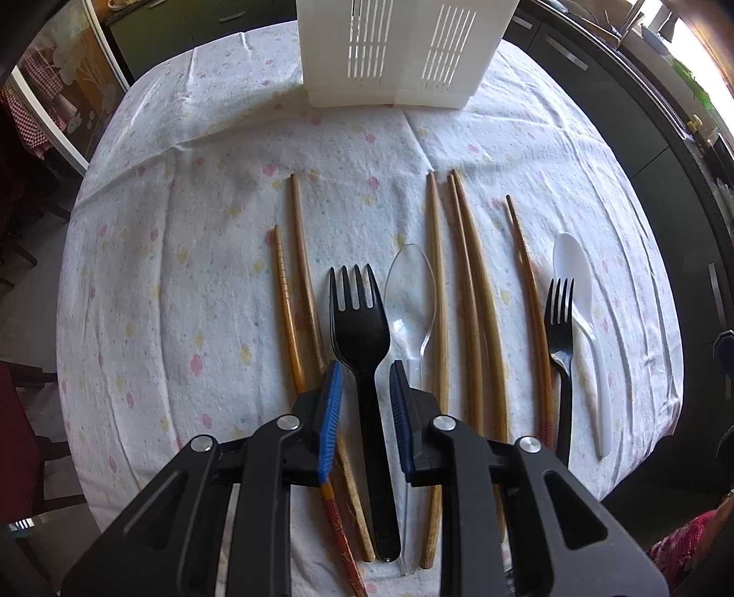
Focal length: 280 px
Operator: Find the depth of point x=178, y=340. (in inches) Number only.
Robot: 5
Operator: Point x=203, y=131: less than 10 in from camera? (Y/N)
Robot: Y.
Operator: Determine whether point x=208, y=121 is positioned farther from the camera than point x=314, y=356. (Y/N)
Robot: Y.
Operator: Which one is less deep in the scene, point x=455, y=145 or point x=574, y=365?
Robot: point x=574, y=365
